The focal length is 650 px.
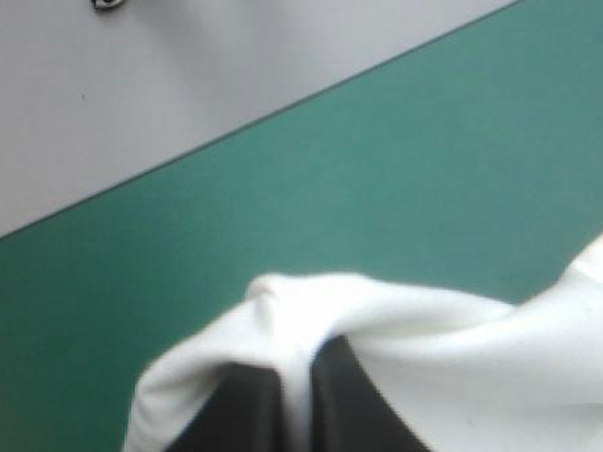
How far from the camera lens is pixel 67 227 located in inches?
15.09

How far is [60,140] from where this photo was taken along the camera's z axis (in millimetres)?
1387

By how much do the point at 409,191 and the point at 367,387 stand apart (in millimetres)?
289

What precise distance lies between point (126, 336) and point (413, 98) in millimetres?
220

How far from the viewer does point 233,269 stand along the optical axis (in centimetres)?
36.2

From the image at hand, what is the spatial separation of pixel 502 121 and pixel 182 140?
1.040 m

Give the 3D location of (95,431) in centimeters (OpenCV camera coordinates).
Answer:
(-10.3, 10.3, 32.9)

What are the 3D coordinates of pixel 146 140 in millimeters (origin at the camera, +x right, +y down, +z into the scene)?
(-329, -181, 1365)

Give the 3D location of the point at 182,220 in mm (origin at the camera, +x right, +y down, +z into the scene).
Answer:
(-69, -3, 379)

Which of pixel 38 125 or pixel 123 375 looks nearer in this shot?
pixel 123 375

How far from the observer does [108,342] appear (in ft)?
1.146

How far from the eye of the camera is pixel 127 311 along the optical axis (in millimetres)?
356

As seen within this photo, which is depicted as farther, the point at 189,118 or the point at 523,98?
the point at 189,118

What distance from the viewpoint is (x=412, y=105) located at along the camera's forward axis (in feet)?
1.313

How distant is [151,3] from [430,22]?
665 mm

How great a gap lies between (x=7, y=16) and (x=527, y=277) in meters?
1.585

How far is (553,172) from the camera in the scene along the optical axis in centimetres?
37.1

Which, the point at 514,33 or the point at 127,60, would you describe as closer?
the point at 514,33

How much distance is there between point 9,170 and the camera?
4.472 feet

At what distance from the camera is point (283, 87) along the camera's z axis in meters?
1.390
